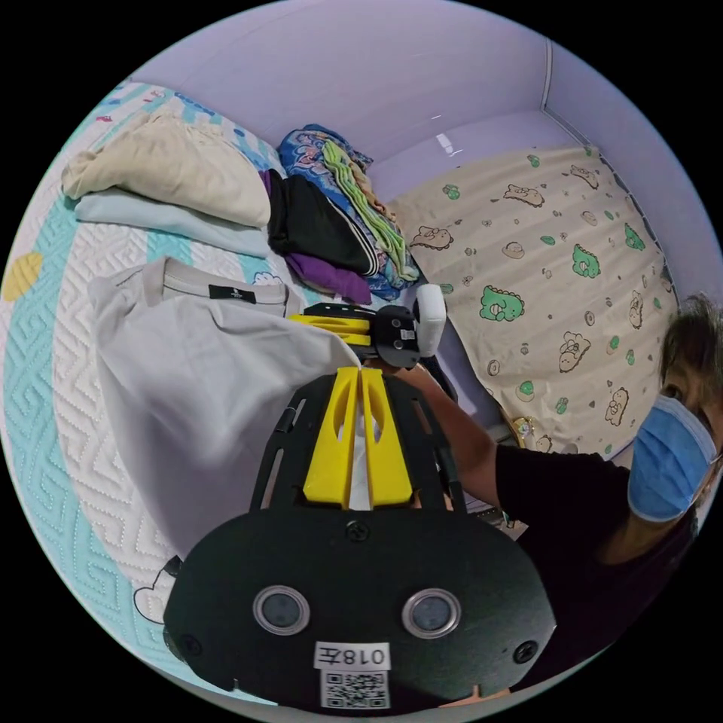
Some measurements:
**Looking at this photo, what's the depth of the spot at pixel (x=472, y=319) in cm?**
Approximately 107.5 centimetres.

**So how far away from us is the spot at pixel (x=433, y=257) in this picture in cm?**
Maybe 110.8 centimetres.

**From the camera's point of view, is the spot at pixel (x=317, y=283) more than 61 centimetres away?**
no

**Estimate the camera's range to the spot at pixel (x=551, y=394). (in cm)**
The camera is 99.1 centimetres from the spot at pixel (x=551, y=394).

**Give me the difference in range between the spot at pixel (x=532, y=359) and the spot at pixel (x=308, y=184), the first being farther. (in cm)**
Something like 54.4 centimetres.

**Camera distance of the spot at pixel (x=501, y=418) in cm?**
107.2 centimetres, roughly.

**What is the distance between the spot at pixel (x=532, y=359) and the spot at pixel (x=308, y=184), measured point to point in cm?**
Straight line: 134.7 centimetres.

